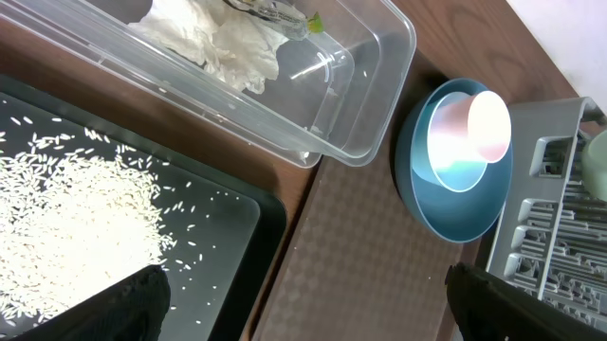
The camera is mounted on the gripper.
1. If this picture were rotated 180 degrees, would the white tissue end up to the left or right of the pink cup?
right
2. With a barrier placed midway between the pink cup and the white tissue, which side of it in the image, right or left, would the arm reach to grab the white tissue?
left
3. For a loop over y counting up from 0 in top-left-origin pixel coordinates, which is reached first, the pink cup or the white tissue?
the white tissue
